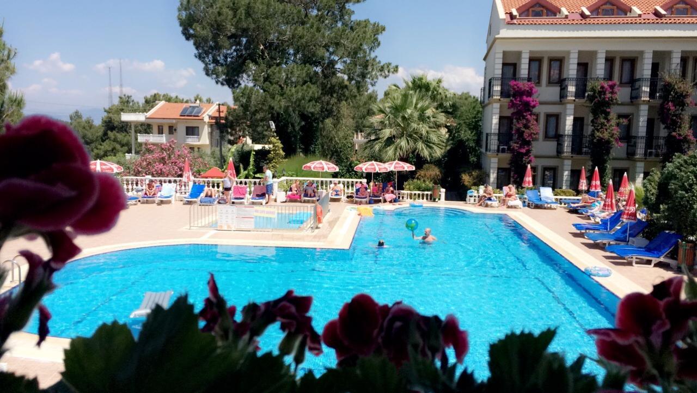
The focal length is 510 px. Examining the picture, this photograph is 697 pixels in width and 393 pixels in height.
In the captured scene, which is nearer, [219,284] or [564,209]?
[219,284]

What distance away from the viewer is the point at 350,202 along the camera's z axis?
2533cm

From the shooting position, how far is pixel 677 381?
1204 millimetres

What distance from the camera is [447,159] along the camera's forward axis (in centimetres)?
3244

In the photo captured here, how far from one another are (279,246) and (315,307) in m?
4.67

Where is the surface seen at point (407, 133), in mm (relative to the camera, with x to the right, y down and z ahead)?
(3314, -3592, 28656)

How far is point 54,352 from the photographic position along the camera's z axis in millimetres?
7102

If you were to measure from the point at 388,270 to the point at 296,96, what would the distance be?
65.6 ft

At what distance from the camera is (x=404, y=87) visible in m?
34.1

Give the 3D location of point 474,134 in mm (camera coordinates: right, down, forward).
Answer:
(8102, -3972, 32531)

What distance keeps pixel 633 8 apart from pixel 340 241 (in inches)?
930

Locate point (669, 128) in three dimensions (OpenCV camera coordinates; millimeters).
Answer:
(16886, -3595, 26625)

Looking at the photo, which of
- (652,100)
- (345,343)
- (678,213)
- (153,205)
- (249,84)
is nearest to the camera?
(345,343)

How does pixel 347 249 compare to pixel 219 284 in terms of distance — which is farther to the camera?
pixel 347 249

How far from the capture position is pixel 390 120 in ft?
94.9

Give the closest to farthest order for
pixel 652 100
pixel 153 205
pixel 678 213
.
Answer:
pixel 678 213 < pixel 153 205 < pixel 652 100

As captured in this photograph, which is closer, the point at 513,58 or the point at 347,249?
the point at 347,249

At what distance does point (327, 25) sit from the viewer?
34.2 metres

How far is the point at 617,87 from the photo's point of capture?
87.6ft

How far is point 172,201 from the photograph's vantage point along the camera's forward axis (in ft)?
77.3

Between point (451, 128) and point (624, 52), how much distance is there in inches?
421

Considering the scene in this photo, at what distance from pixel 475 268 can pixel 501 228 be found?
6320mm

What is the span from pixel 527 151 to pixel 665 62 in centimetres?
986
